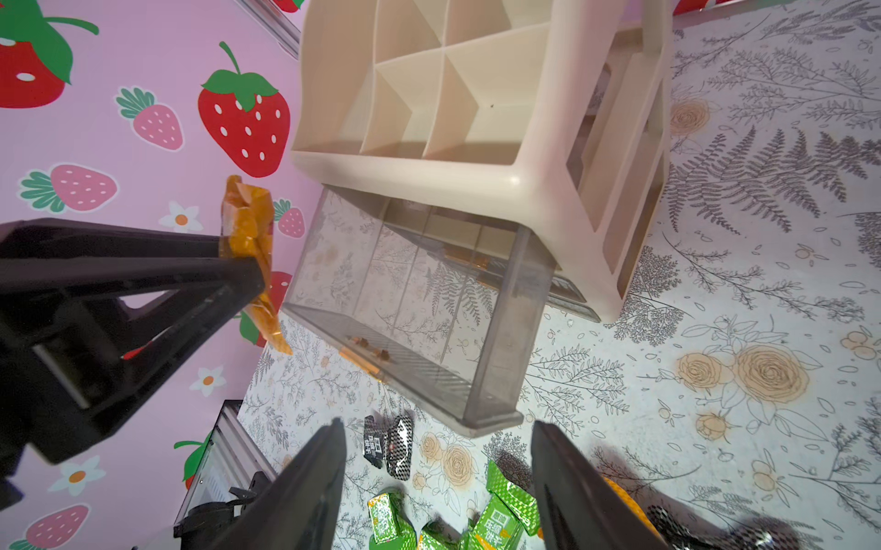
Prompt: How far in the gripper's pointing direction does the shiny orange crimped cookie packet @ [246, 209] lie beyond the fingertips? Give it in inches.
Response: 2.8 in.

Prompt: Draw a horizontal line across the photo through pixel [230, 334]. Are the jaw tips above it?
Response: Nope.

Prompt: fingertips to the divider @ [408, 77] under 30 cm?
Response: Yep.

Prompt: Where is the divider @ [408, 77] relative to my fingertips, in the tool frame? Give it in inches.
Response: Left: 0.6 in, up: 3.9 in, forward: 5.1 in.

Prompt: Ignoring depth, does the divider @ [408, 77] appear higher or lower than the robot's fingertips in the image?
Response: Higher.

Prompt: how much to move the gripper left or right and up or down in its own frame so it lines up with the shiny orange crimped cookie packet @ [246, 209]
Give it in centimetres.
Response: Left: 8.6 cm, up: 4.9 cm.

